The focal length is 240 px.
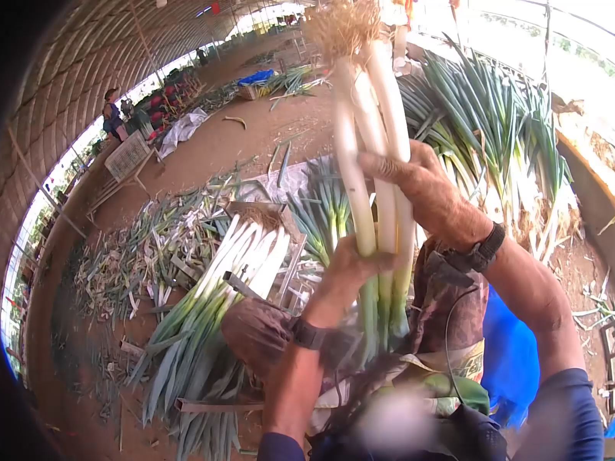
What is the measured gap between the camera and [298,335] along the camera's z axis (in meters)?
0.31

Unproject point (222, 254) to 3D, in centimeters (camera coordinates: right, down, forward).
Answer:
(-32.0, 8.7, 84.1)

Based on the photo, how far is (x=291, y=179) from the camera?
1527 millimetres

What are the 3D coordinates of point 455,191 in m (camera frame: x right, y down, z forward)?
(0.148, -0.041, 0.203)

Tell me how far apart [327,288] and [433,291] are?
0.777 ft

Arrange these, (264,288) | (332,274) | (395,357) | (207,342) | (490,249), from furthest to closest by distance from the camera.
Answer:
(264,288) > (207,342) > (395,357) > (332,274) > (490,249)

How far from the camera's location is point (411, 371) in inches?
15.58

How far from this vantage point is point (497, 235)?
0.20m

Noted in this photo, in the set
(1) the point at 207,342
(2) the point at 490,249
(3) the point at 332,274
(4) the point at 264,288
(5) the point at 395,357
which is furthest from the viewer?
(4) the point at 264,288

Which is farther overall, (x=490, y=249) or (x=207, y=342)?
(x=207, y=342)

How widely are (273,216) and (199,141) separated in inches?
88.10

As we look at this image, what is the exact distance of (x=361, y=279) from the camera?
30.2 cm

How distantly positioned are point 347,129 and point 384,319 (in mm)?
323

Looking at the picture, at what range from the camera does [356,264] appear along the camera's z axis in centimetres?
30.6

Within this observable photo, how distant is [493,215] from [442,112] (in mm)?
518

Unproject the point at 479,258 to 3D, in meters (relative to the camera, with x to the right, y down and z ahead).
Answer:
(0.184, 0.030, 0.206)

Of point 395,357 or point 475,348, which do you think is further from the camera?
point 395,357

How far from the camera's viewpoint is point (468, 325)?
1.153 feet

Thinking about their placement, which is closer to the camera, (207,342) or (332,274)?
(332,274)

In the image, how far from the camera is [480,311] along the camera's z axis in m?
0.35

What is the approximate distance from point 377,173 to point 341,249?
137mm

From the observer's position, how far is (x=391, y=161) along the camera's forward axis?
8.78 inches

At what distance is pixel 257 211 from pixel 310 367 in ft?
2.22
